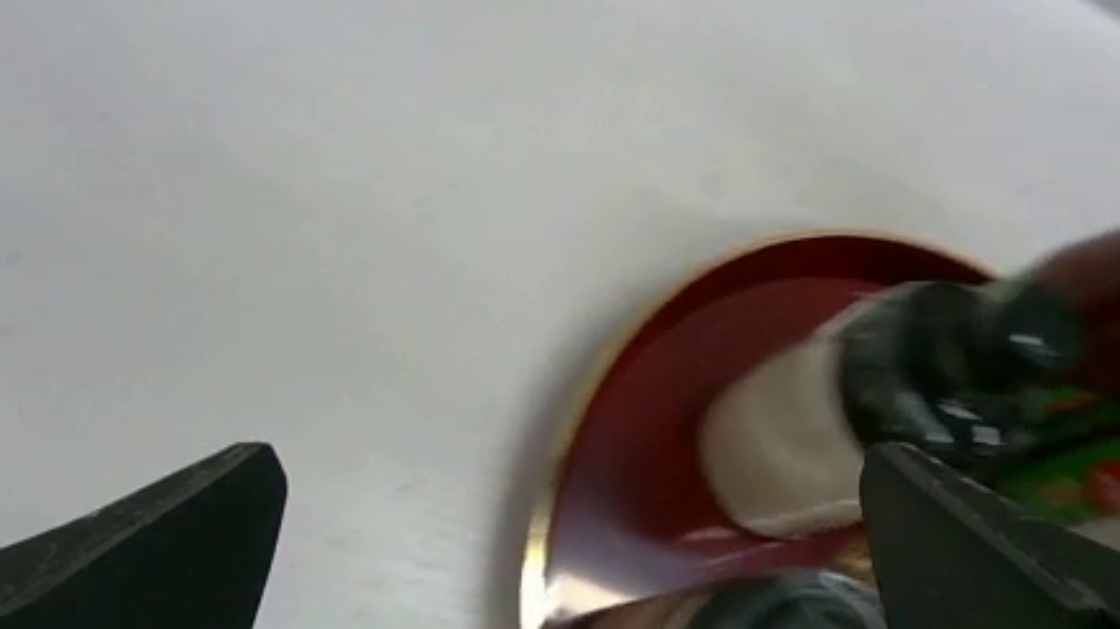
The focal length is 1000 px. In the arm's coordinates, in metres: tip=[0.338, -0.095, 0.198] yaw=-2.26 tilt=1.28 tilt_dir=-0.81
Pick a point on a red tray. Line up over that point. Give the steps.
Red tray: at (627, 528)
Going straight down, the gripper lands at: (354, 615)
Offset right in the image ~ 0.091 m
Offset up in the image ~ 0.034 m
Image right, in the arm's axes = (cos(yaw), sin(yaw)) = (cos(-2.26), sin(-2.26)) = (-0.636, -0.772)
Image up, in the arm's axes = (-sin(yaw), cos(yaw)) = (0.772, -0.636)
Move = offset right * image right + offset up * image up = 0.091 * (-0.636, -0.772) + 0.034 * (0.772, -0.636) = (-0.032, -0.092) m
Goal = tip + move = (0.338, -0.095) + (-0.032, -0.092) = (0.306, -0.187) m
Length of the move = sqrt((-0.032)**2 + (-0.092)**2) = 0.097 m
Lined up already (within 0.02 m)? 0.097 >= 0.02, so no
